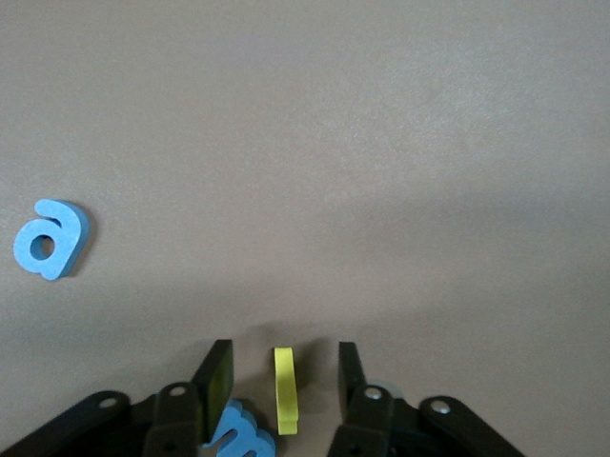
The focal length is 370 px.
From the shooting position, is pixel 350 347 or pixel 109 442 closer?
pixel 109 442

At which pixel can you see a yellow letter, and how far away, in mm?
[284, 390], 158 mm

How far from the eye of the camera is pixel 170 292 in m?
0.172

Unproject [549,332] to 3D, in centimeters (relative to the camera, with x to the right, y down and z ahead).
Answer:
(12.5, 5.2, 18.9)

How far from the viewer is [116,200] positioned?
0.555 feet

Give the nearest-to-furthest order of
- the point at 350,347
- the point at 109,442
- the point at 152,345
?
the point at 109,442 < the point at 350,347 < the point at 152,345

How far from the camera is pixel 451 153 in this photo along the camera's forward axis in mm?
182

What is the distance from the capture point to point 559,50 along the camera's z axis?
0.185 meters

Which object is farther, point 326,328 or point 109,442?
point 326,328

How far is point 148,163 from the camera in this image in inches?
6.68

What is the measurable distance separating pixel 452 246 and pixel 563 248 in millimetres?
60

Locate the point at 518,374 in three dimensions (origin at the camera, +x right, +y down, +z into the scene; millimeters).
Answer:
(108, 73, 189)

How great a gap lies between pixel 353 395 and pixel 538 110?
0.167 meters

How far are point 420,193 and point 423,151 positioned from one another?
21 mm

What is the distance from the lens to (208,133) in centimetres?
17.1

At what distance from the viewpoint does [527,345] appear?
18.8 centimetres

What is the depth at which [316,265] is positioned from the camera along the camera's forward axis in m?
0.178

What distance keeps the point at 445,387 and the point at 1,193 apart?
0.753 feet

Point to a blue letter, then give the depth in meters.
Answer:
[238,437], 0.170 meters
